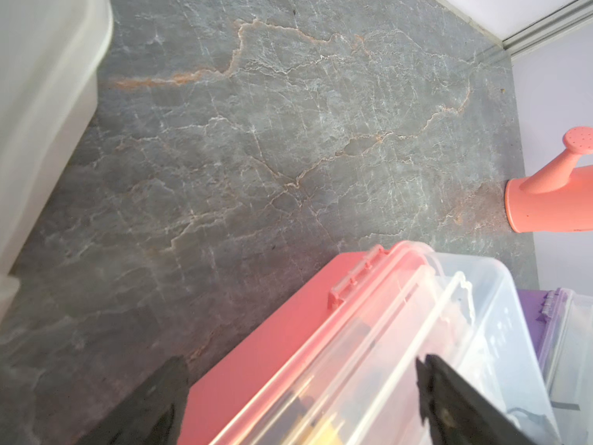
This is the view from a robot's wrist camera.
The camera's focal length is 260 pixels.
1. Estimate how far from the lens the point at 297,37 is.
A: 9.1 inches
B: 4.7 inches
A
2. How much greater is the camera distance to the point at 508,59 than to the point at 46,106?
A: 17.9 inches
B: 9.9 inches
A
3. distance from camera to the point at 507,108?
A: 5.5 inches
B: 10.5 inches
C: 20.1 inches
C
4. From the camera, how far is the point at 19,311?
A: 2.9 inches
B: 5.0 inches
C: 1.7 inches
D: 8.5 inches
B
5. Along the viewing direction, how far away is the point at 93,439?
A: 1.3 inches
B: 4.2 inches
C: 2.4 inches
C
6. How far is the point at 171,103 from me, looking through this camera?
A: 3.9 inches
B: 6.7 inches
B
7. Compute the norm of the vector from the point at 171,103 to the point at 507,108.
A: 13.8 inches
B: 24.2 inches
B
